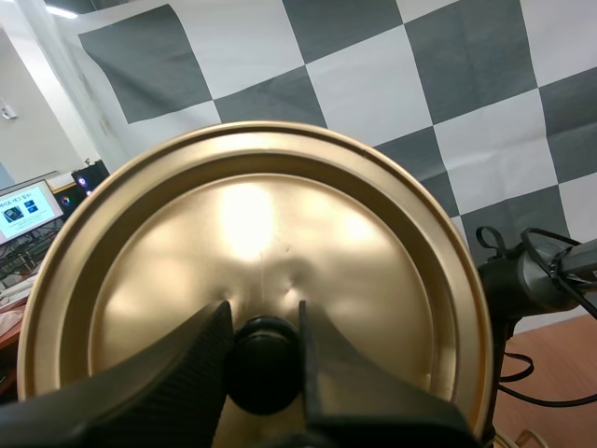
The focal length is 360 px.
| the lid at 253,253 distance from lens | 6.0 in. |
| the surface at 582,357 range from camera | 21.5 in. |
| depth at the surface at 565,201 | 22.5 in. |
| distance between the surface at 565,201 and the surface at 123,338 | 25.7 in. |
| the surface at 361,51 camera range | 21.6 in. |
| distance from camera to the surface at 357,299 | 6.0 in. |
